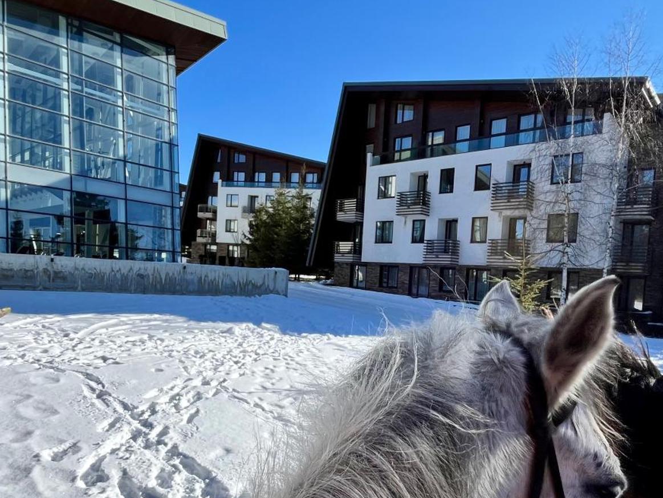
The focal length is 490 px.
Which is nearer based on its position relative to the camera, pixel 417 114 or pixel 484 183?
pixel 484 183

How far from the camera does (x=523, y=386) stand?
995mm

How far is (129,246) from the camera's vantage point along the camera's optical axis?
69.9 feet

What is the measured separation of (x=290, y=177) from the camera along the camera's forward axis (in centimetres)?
5662

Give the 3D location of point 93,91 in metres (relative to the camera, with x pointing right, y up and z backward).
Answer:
(-9.50, 6.21, -21.41)

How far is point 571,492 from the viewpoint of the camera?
1.03 meters

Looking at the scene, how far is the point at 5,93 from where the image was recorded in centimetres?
1924

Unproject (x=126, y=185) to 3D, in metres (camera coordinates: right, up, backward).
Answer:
(-8.46, 2.55, -21.68)

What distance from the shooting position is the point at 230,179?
195 ft

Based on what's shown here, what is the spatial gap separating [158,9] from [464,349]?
23.6 metres

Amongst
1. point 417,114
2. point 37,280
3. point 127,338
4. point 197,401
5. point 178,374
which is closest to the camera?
point 197,401

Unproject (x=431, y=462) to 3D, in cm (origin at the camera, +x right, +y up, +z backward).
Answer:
(18, -38, -83)

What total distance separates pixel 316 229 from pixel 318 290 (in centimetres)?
1008

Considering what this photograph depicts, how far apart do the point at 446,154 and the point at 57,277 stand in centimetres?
2258

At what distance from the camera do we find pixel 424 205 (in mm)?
31126

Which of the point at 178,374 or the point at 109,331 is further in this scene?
the point at 109,331

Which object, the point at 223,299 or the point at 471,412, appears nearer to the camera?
the point at 471,412

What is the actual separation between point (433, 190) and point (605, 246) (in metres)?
12.9

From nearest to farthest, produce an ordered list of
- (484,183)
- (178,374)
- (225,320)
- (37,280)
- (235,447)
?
(235,447)
(178,374)
(225,320)
(37,280)
(484,183)

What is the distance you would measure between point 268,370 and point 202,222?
185 feet

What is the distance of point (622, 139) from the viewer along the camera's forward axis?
18781mm

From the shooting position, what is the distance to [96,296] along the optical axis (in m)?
15.1

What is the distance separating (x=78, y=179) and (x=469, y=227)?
20.1m
